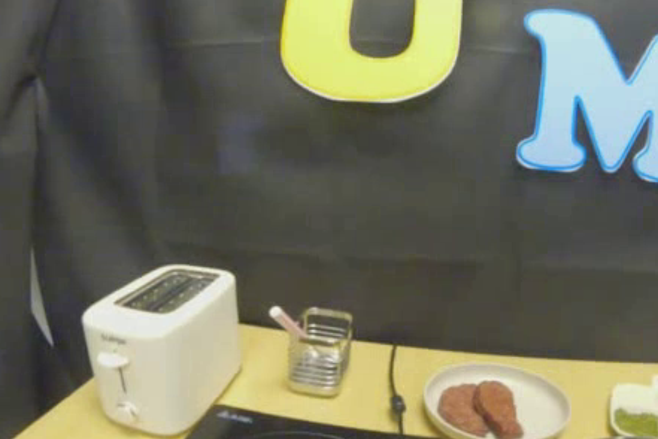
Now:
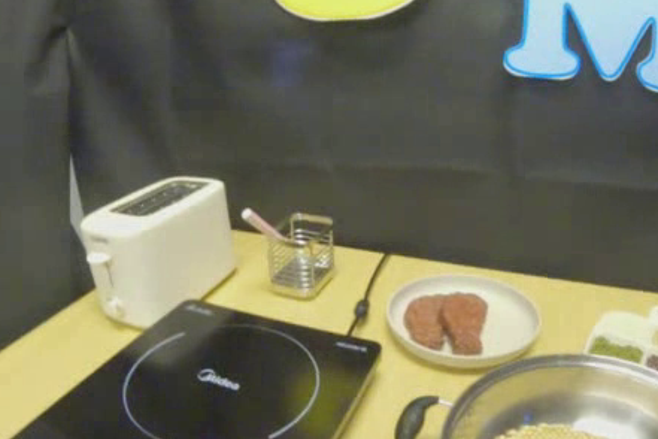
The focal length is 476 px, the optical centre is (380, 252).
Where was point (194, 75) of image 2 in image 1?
[184, 147]
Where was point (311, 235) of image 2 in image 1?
[328, 330]
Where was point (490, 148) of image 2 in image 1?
[498, 237]
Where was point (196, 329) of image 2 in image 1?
[241, 438]
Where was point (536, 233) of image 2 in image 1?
[537, 316]
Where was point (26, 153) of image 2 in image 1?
out of view
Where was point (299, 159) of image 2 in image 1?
[299, 245]
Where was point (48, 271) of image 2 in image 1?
[6, 362]
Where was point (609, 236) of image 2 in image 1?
[603, 315]
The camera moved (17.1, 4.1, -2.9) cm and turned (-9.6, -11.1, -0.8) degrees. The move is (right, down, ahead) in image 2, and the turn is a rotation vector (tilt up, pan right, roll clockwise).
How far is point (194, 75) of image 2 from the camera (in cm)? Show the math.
Match in image 1: (184, 147)
Lens distortion: too large to triangulate
Depth ≈ 83.7 cm
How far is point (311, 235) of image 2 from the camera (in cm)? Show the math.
Match in image 1: (328, 330)
Lens distortion: too large to triangulate
Depth ≈ 79.5 cm
